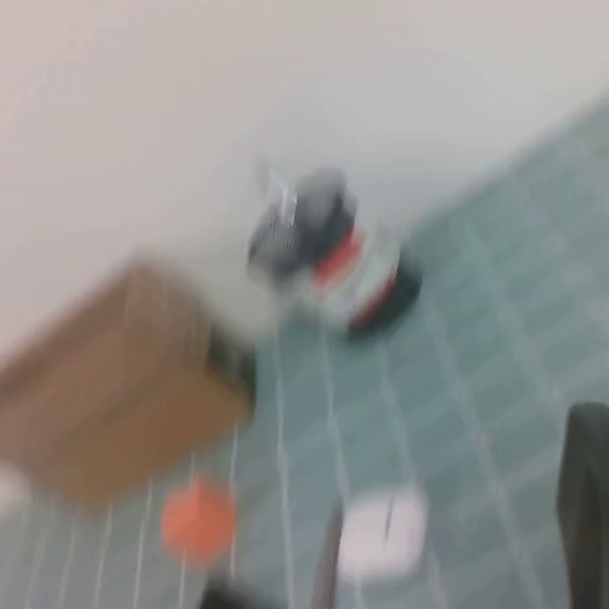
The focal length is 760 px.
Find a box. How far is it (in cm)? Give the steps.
Location: (136, 381)
Edges: (19, 470), (214, 322)
Apparent span = sqrt((214 - 19)^2 + (470 - 322)^2) = 245 px
Physical span ≈ 19.1 cm
Distance = focal length * physical span / apparent span = 760 * 19.1 / 245 = 59.2 cm
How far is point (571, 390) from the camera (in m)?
0.409
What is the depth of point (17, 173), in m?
0.591
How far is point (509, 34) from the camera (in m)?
0.554
